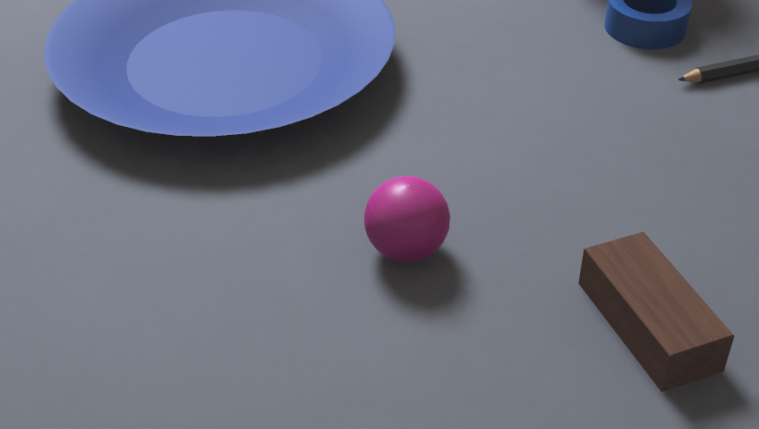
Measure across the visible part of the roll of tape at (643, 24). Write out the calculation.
True size ≈ 4.8 cm
Edges: (604, 24), (687, 24)
Size in the image = 687 − 604 = 83 px
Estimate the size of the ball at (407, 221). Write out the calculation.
True size ≈ 3.9 cm
Edges: (407, 176), (407, 261)
Size in the image = 261 − 176 = 85 px
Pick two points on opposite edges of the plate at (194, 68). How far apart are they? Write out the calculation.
True size ≈ 18.2 cm
Edges: (46, 68), (381, 68)
Size in the image = 381 − 46 = 335 px
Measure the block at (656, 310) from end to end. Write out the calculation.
True size ≈ 7.3 cm
Edges: (605, 242), (707, 376)
Size in the image = √((707 − 605)² + (376 − 242)²) = 168 px
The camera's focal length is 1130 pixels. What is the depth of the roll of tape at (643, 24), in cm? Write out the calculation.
Depth = focal length × true size ÷ size in the image = 1130 × 4.8 ÷ 83 = 65.3 cm
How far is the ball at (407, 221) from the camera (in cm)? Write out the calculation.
Depth = focal length × true size ÷ size in the image = 1130 × 3.9 ÷ 85 = 51.8 cm
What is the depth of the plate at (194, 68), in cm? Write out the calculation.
Depth = focal length × true size ÷ size in the image = 1130 × 18.2 ÷ 335 = 61.4 cm
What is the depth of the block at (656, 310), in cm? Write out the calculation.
Depth = focal length × true size ÷ size in the image = 1130 × 7.3 ÷ 168 = 49.1 cm
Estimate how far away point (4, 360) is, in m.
0.483
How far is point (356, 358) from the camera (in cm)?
48.4
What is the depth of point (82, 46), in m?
0.646
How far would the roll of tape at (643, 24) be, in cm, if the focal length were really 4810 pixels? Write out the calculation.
Depth = focal length × true size ÷ size in the image = 4810 × 4.8 ÷ 83 = 278.2 cm
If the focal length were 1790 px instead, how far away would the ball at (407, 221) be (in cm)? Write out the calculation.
Depth = focal length × true size ÷ size in the image = 1790 × 3.9 ÷ 85 = 82.1 cm
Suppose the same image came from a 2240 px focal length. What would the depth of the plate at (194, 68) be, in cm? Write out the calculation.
Depth = focal length × true size ÷ size in the image = 2240 × 18.2 ÷ 335 = 121.7 cm
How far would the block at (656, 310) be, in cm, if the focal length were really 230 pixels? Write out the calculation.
Depth = focal length × true size ÷ size in the image = 230 × 7.3 ÷ 168 = 10.0 cm
